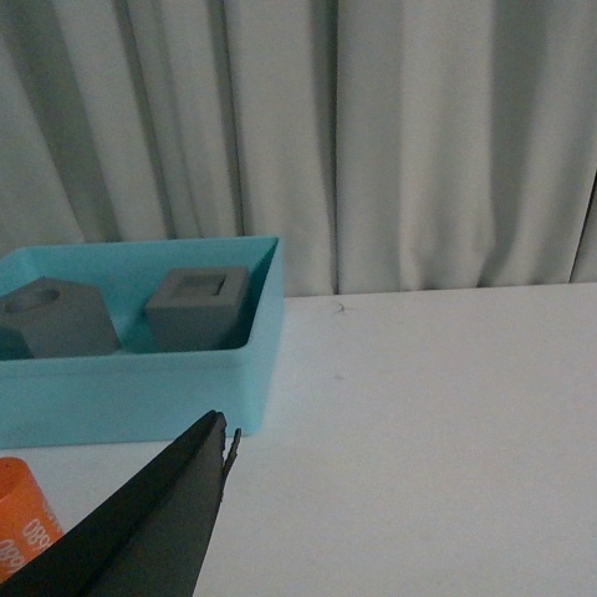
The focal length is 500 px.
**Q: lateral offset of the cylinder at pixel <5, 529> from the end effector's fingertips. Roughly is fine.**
Left 0.24 meters.

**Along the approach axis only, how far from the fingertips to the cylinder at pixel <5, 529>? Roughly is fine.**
0.12 meters.

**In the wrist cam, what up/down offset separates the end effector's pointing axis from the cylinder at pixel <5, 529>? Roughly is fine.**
Down 0.21 meters.

